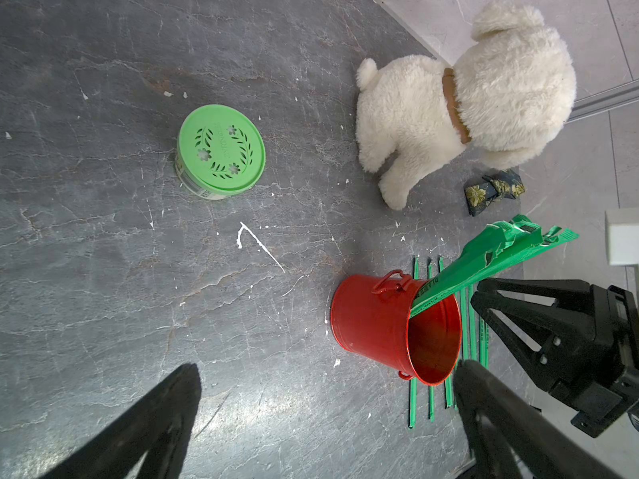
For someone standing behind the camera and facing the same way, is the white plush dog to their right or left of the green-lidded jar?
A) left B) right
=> B
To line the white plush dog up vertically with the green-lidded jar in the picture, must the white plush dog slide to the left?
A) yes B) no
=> A
